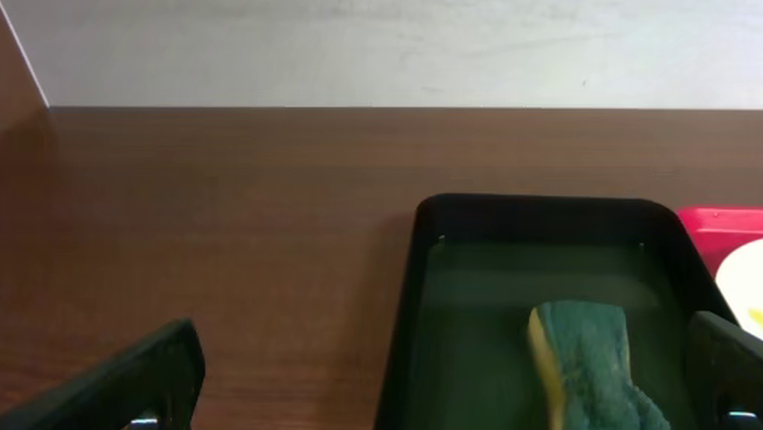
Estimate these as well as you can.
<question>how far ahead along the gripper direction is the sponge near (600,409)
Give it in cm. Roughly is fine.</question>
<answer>around 9 centimetres</answer>
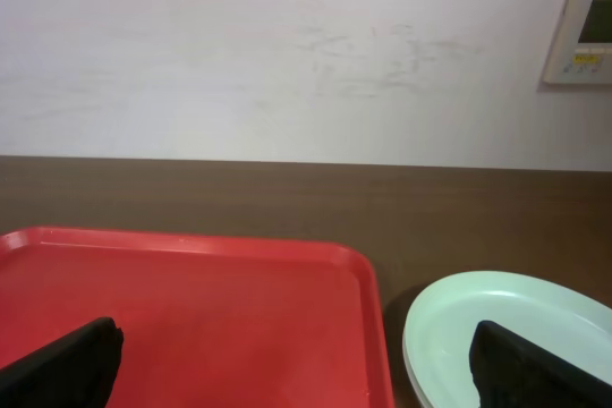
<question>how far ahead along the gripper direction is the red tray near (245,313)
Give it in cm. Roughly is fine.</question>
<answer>around 18 centimetres</answer>
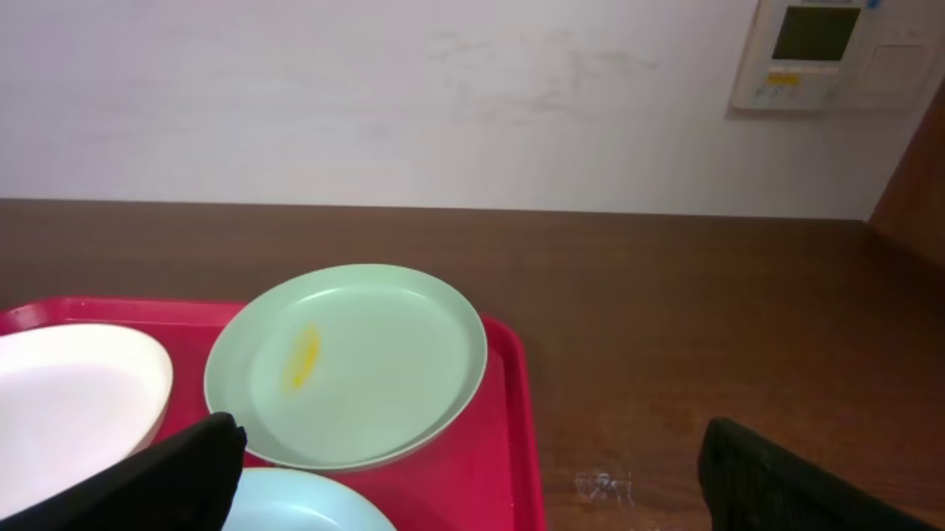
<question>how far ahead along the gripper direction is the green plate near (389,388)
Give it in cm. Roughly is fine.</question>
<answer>around 19 centimetres</answer>
